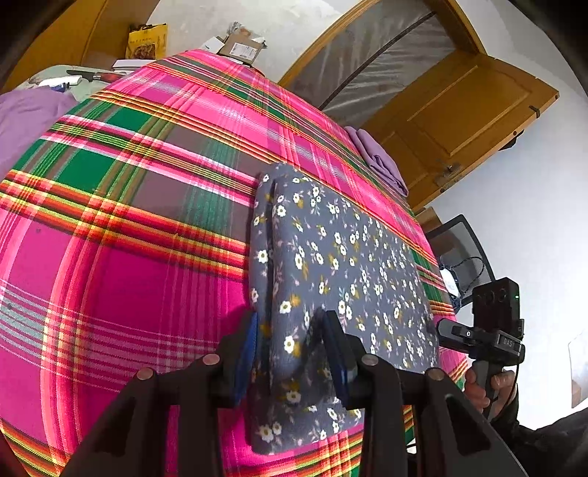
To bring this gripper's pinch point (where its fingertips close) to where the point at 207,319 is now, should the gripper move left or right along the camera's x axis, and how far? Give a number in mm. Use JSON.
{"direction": "left", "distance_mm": 45}

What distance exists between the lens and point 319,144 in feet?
1.21

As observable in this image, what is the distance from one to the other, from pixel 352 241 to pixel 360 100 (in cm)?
178.9

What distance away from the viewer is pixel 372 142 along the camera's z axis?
59.0 cm

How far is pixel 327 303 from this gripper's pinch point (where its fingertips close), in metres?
0.02

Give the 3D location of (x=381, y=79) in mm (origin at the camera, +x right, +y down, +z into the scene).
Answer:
(682, -1359, 1212)

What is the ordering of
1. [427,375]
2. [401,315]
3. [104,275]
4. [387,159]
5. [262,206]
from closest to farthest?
[427,375]
[104,275]
[262,206]
[401,315]
[387,159]

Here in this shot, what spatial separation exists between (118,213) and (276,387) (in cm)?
12.9

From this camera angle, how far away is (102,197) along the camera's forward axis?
0.10 m

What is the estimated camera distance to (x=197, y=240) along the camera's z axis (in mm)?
131

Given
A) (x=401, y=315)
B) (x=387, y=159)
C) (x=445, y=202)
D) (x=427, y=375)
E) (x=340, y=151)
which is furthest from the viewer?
(x=445, y=202)

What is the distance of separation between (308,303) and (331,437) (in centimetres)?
9.9

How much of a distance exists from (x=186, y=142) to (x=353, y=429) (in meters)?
0.27

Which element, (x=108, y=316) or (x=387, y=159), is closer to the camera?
(x=108, y=316)

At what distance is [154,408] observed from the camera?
5.0 cm

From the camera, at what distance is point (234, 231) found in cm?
15.3

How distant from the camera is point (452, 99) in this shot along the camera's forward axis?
863 millimetres

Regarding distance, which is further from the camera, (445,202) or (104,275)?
(445,202)

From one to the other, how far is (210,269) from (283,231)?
1.94 inches

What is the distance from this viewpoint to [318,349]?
4.33 inches

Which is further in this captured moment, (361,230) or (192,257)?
(361,230)

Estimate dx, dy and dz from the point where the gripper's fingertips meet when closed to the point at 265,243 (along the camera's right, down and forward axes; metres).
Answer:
(-0.016, -0.043, 0.009)

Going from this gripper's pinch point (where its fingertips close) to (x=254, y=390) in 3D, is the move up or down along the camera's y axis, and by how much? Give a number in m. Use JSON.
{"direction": "down", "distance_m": 0.031}

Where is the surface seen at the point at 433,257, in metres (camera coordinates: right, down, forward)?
(0.392, 0.002, 0.533)

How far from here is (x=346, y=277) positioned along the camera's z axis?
154mm

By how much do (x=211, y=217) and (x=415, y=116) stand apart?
1.61 metres

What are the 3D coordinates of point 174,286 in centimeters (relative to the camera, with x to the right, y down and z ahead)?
(-6.3, 1.6, 10.8)
